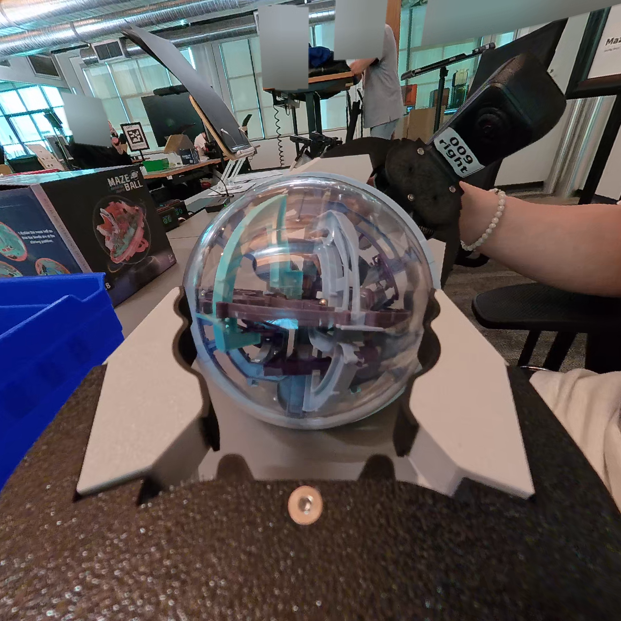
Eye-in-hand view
### Depth of the spot at pixel (x=80, y=546) from the viewer? A rough figure will do. Answer in a sentence.
The spot at pixel (x=80, y=546) sits about 5 centimetres away.

### Can you tell how far the spot at pixel (x=255, y=372) is from the camera? A rough figure will do. Tell me briefly.
Around 14 centimetres.

### Compute the depth difference, the spot at pixel (x=588, y=135) minus the spot at pixel (x=338, y=296). A rough figure will do. Answer in a sentence.
My estimate is 263 centimetres.

### How far away does the spot at pixel (x=595, y=353) sit from the point where this was shot? A rough figure will do. Answer in a sentence.
The camera is 36 centimetres from the spot at pixel (x=595, y=353).

### Any idea how far the spot at pixel (x=329, y=271) is from the spot at pixel (x=304, y=157)? A rough figure will do. Tell me briefly.
Best guess: 158 centimetres.

### Need the closer of the spot at pixel (x=329, y=271) and the spot at pixel (x=304, y=157) to the camera. Tell me briefly.
The spot at pixel (x=329, y=271).

### Give the 3D distance separating the spot at pixel (x=255, y=372) and the spot at pixel (x=588, y=135). A rough figure will do. Answer in a sentence.
That's roughly 415 centimetres.

